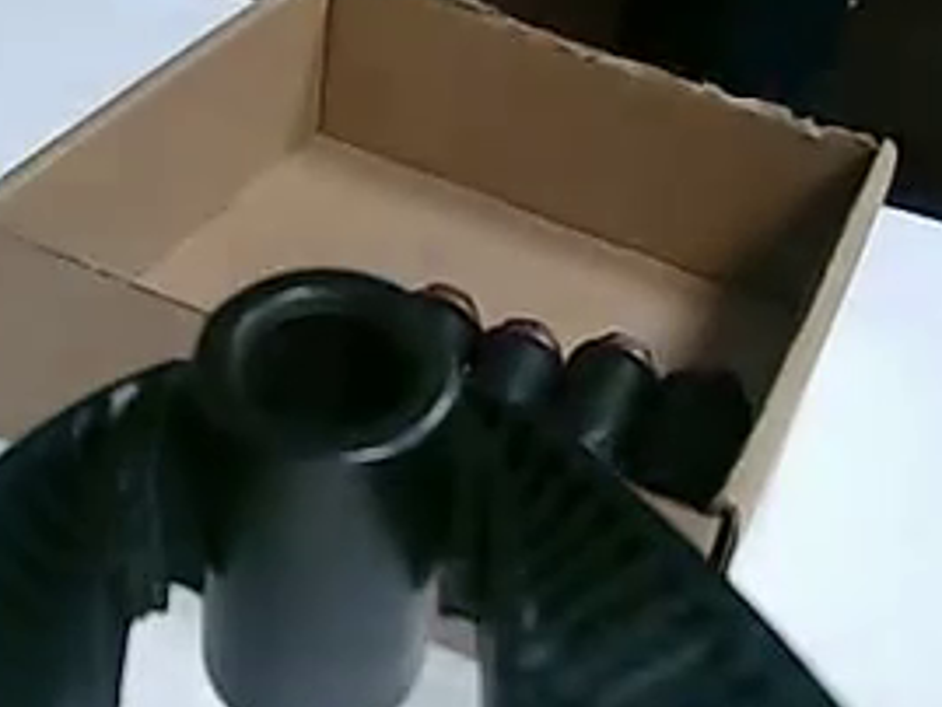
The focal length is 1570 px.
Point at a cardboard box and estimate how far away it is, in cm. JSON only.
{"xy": [376, 127], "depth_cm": 42.8}
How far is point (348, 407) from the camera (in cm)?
13.1
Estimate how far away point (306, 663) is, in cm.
13.1
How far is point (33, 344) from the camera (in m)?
0.299
